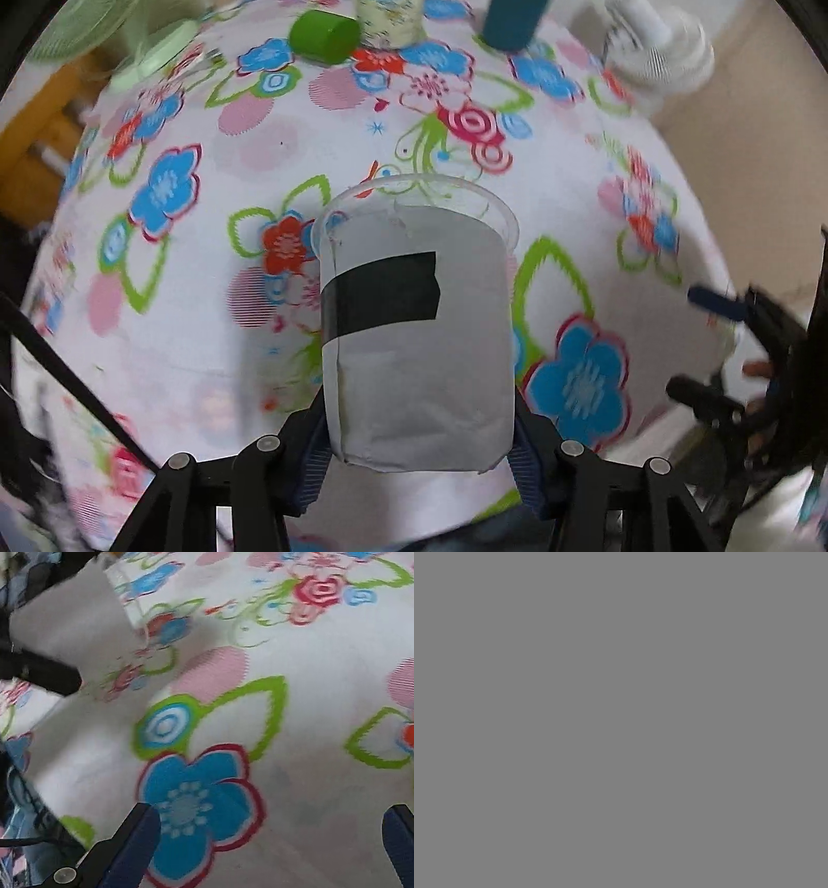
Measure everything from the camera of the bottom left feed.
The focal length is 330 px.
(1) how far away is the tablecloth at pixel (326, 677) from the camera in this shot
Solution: 0.190 metres.
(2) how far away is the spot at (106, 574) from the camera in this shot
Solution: 0.180 metres.
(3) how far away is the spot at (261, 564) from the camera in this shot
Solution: 0.320 metres.
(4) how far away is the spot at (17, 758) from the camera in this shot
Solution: 0.289 metres.
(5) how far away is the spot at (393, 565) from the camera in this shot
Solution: 0.236 metres.
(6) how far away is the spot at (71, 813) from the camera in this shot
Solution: 0.211 metres.
